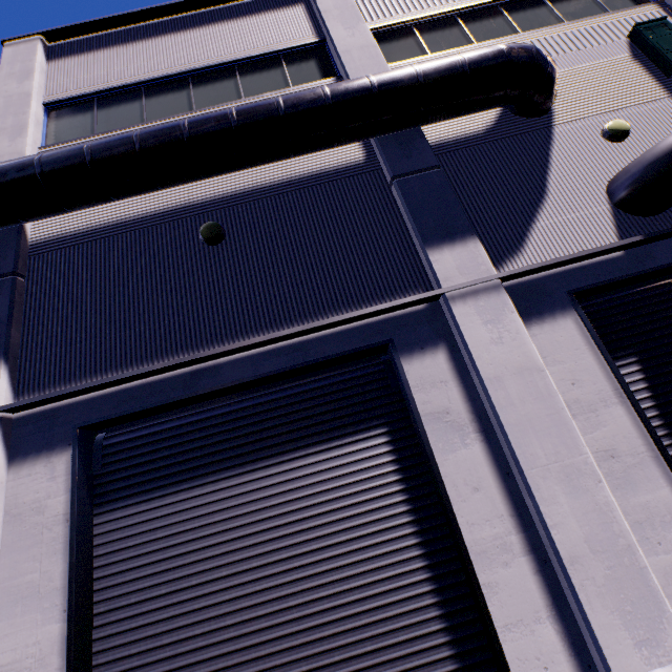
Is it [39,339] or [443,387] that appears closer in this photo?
[443,387]

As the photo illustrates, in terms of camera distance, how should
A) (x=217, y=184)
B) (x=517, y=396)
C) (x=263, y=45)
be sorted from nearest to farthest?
1. (x=517, y=396)
2. (x=217, y=184)
3. (x=263, y=45)

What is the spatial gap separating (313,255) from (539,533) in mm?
5262

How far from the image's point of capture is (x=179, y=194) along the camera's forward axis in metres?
6.73

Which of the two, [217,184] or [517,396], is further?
[217,184]

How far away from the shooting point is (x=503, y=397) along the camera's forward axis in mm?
4723

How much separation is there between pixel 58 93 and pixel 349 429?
34.4 ft

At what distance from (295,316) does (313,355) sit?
0.75m

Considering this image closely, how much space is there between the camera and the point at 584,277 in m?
5.55

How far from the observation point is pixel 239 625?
436 cm

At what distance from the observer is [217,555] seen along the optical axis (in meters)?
4.66

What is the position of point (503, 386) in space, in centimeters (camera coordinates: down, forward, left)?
(72, 478, -238)

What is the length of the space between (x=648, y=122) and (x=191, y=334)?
31.8 ft

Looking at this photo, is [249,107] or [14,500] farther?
[249,107]

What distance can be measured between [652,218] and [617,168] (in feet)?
3.98

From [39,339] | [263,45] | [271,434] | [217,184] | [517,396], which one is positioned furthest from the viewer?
[263,45]

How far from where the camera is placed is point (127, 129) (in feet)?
24.7

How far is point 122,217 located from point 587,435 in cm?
875

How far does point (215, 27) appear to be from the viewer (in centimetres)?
874

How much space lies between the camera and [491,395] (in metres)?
4.74

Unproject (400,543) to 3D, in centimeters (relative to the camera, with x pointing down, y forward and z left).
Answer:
(283, 459, -88)

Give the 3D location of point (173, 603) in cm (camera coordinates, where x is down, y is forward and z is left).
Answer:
(357, 449, 217)

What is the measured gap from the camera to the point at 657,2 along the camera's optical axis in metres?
8.05
